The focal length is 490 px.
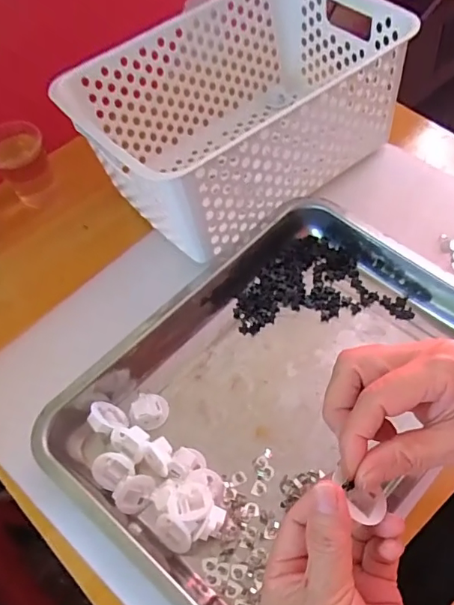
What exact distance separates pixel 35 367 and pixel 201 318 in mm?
162

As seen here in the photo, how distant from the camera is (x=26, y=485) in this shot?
0.428 metres

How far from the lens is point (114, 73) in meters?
0.597

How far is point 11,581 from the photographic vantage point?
73.9 centimetres

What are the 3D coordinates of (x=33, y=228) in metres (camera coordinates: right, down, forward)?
(-0.221, -0.074, 0.651)

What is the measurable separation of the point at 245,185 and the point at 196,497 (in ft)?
0.966

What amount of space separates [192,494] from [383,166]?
0.424m

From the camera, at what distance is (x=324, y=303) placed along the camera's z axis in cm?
49.0

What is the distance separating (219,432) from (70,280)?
0.333 metres

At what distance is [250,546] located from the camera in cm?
35.9

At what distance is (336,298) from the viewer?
1.605 ft

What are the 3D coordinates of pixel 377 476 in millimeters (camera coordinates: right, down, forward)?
(75, 86, 220)

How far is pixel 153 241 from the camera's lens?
0.579 m

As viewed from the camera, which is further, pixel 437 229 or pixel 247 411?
pixel 437 229

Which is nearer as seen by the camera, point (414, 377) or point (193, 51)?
point (414, 377)

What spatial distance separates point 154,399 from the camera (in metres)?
0.446

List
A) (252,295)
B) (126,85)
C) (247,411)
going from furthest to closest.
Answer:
(126,85) > (252,295) > (247,411)

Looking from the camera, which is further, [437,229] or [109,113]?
[109,113]

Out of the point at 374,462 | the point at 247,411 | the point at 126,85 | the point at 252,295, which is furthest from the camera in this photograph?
the point at 126,85

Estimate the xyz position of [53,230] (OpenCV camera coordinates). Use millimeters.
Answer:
(-201, -73, 657)

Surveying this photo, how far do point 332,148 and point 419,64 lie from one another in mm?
883

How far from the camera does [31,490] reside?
16.73 inches

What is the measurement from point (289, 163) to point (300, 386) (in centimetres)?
22.2
